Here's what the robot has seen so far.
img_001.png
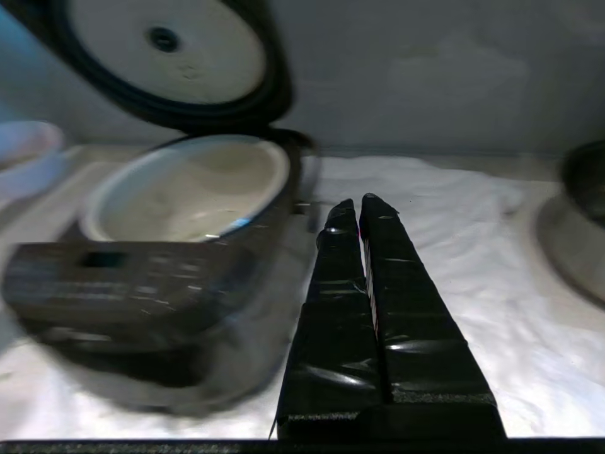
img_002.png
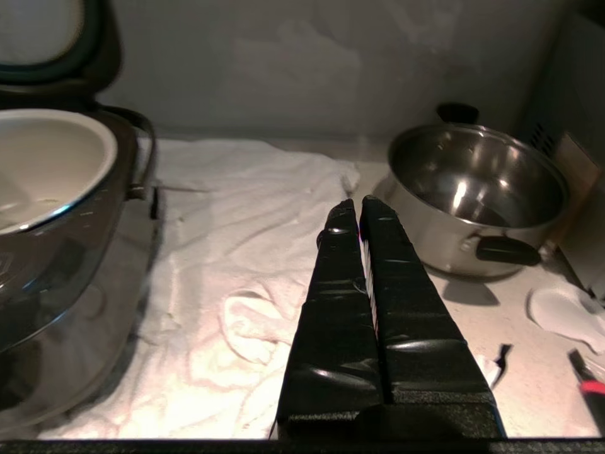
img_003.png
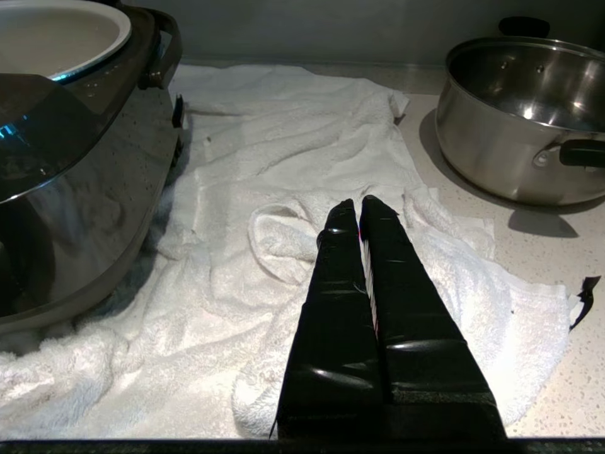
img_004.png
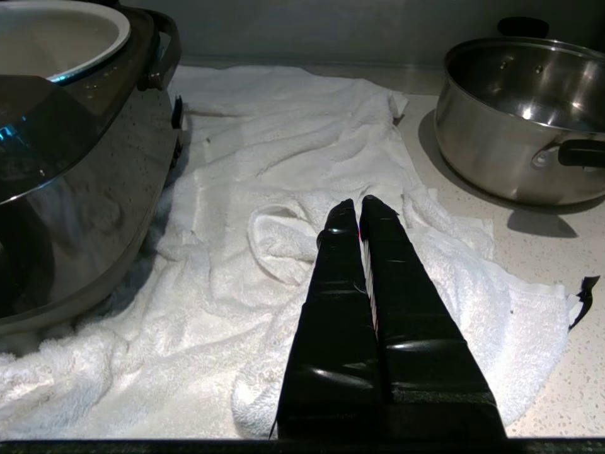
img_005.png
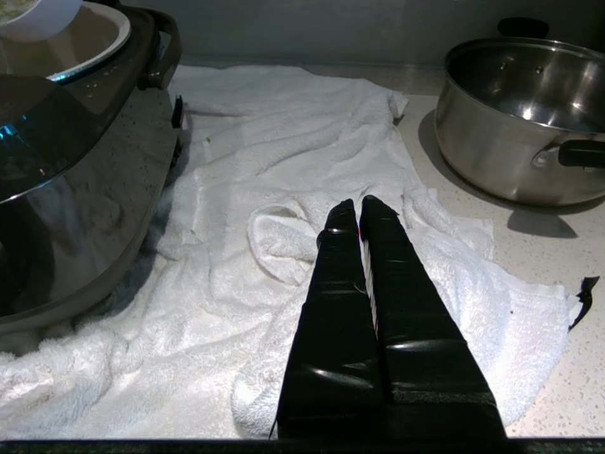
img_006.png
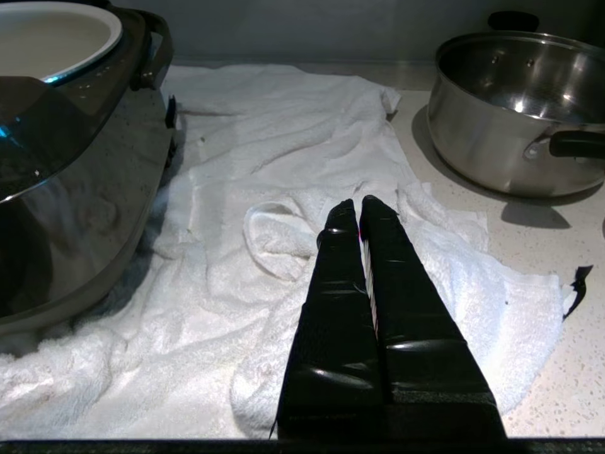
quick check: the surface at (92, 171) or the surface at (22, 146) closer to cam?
surface at (22, 146)
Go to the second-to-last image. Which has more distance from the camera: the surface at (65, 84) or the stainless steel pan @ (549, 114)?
stainless steel pan @ (549, 114)
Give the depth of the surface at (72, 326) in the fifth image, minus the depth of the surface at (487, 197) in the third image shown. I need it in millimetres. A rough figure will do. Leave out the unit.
-128
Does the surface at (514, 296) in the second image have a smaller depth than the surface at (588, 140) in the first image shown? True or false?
True
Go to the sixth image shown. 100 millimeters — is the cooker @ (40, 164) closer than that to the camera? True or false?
False
